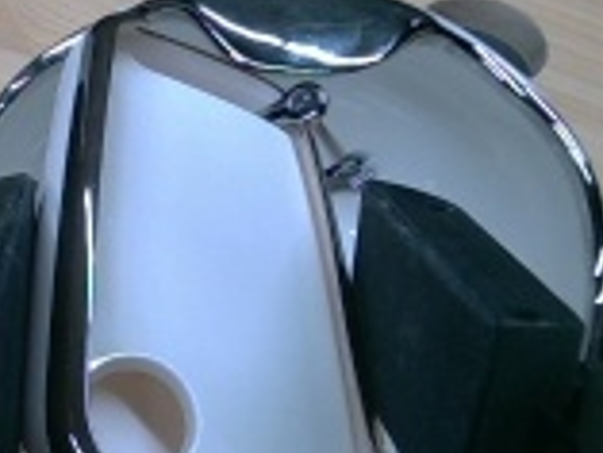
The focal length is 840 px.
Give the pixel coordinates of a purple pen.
I'd need a view that shows the purple pen, and this one doesn't.
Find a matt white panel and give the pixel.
[201, 262]
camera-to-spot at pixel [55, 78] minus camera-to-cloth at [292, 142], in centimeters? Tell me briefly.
No cloth in view, so I can't say.
